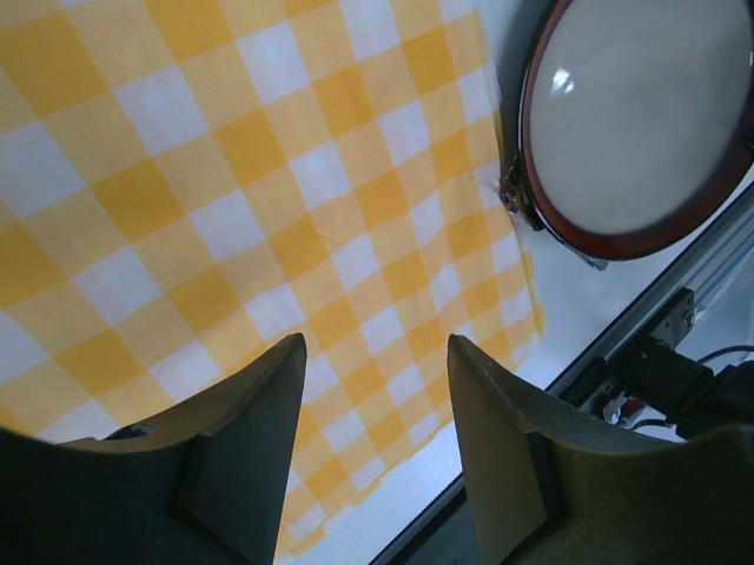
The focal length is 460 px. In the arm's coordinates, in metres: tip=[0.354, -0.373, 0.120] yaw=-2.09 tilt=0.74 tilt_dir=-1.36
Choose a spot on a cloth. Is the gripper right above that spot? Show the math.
Cloth: at (237, 175)
Where the gripper would land: (269, 261)
Offset right in the picture ≈ -0.010 m
Offset up in the picture ≈ 0.042 m
Picture right, in the arm's axes = (cos(yaw), sin(yaw)) = (cos(-2.09), sin(-2.09)) = (-0.496, -0.868)
Picture up, in the arm's axes = (-sin(yaw), cos(yaw)) = (0.868, -0.496)
Move = offset right · picture right + offset up · picture up = -0.010 · (-0.496, -0.868) + 0.042 · (0.868, -0.496) = (0.041, -0.012) m
Target = tip + move = (0.354, -0.373) + (0.041, -0.012) = (0.395, -0.385) m
Length of the move = √(0.041² + (-0.012)²) = 0.043 m
Lined up (within 0.02 m)? 0.043 ≥ 0.02, so no
